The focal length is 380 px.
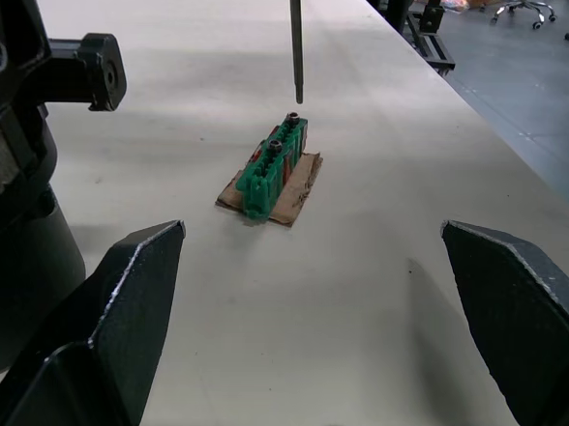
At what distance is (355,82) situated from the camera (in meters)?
0.22

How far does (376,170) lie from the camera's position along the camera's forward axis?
0.508 ft

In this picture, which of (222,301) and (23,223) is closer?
(23,223)

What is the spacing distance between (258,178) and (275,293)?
0.04 metres

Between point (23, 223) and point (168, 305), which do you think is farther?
point (168, 305)

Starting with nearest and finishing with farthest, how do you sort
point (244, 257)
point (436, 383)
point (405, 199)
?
1. point (436, 383)
2. point (244, 257)
3. point (405, 199)

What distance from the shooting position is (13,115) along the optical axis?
0.06 m

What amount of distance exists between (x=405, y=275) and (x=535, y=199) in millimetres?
73

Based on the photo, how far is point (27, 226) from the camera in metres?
0.07

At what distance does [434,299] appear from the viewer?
0.354 feet

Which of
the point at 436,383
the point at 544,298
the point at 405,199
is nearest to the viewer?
the point at 544,298

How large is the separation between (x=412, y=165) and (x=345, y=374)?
3.82 inches

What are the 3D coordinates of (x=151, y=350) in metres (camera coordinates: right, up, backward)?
(-0.028, -0.028, -0.078)

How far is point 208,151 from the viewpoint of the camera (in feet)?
0.52

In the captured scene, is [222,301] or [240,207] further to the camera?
[240,207]

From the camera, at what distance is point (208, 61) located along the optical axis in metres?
0.23

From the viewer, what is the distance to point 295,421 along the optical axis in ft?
0.27

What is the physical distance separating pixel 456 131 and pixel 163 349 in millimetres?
161

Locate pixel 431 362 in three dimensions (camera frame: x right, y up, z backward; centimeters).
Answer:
(3.7, -3.7, -9.4)

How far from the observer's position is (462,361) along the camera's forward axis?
95 mm

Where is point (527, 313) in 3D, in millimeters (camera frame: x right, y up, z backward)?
(43, -18, -66)

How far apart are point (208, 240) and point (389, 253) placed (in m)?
0.06
